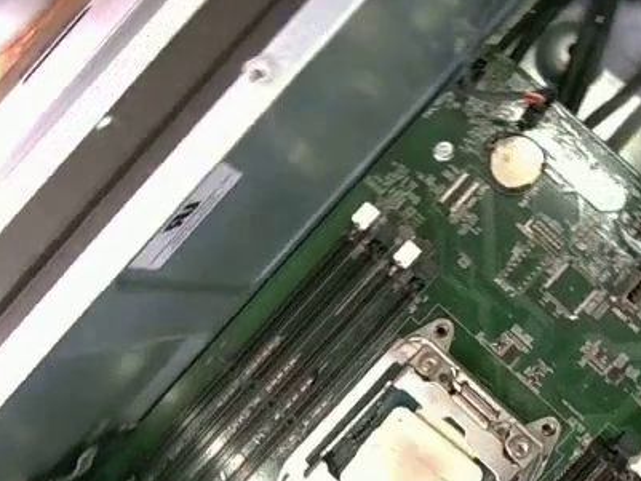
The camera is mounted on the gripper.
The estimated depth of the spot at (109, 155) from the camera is 10.3 centimetres.
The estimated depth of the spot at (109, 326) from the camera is 15.3 centimetres.
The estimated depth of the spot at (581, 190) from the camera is 23.9 centimetres.
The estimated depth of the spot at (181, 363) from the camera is 24.5 centimetres.
